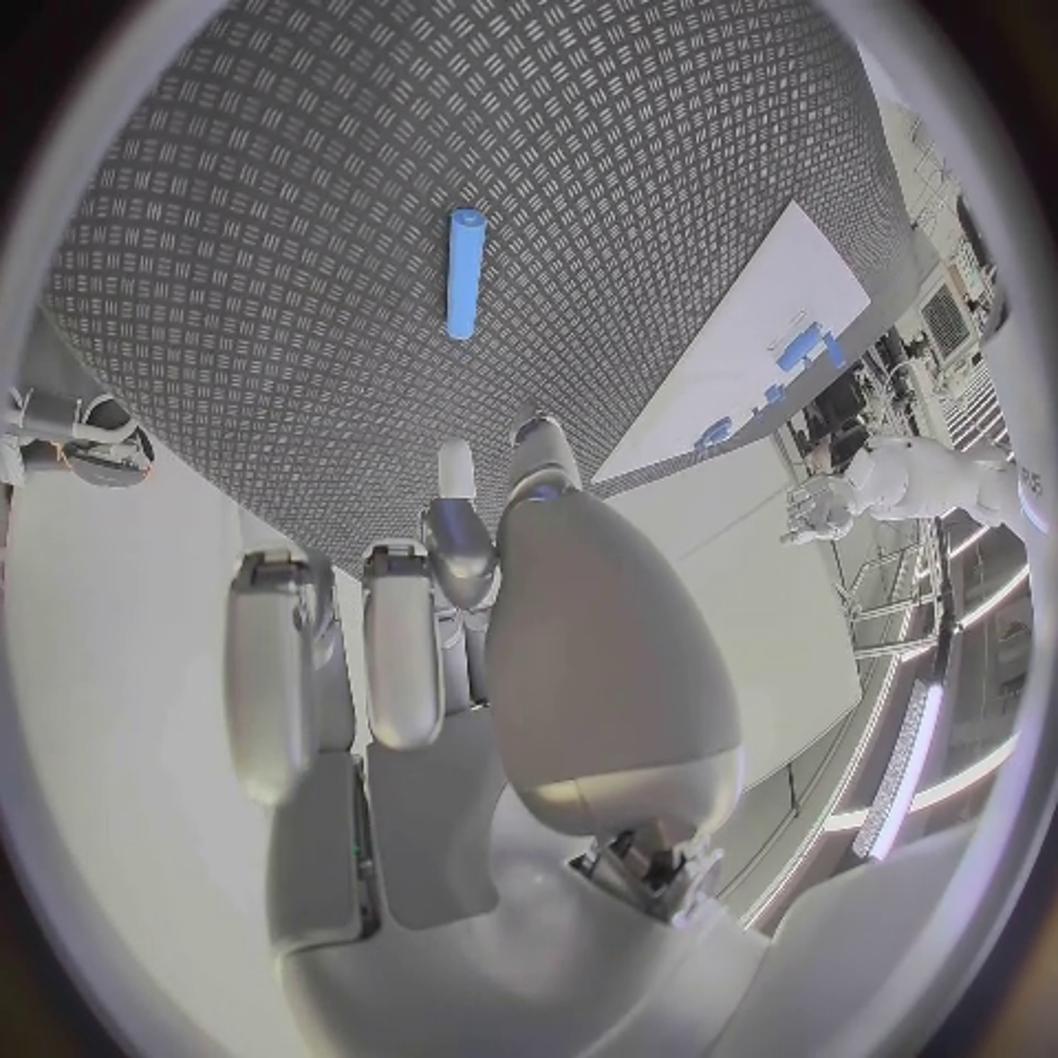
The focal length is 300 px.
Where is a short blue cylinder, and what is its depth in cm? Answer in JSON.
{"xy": [468, 225], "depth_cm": 9.1}
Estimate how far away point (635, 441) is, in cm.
39.4
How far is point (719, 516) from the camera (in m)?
1.147
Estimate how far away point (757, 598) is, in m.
1.059
